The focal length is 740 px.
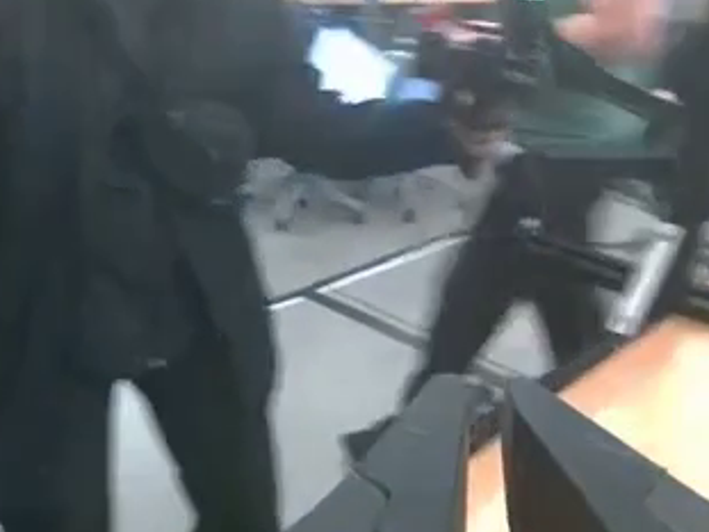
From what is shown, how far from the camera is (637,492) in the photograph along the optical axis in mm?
69

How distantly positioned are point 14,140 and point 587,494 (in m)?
0.68

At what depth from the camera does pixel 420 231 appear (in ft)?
11.14

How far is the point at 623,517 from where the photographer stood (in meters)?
0.06

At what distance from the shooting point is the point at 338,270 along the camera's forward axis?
297.6cm

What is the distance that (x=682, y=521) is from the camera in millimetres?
63

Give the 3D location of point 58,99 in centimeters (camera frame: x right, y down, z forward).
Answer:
(-25.4, -14.3, 65.8)

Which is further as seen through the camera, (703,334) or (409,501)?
(703,334)

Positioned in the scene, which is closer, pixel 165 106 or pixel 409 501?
pixel 409 501

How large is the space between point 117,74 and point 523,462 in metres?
0.67

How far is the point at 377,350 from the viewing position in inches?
96.18

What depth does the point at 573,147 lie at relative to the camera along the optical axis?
940 millimetres

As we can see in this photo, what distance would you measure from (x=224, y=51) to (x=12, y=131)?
203 millimetres

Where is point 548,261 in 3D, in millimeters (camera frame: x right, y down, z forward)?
(259, -6, 966)

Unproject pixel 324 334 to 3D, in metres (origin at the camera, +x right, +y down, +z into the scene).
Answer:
(-0.096, 0.237, 2.545)

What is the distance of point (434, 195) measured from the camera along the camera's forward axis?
153.91 inches

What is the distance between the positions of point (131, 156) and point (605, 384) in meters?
0.51

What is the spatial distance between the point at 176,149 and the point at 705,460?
0.56 meters

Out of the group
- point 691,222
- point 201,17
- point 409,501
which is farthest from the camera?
point 691,222

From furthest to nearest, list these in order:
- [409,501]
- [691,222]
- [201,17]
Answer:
1. [691,222]
2. [201,17]
3. [409,501]

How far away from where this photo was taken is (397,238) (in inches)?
129.99

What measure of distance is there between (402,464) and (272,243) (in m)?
3.22
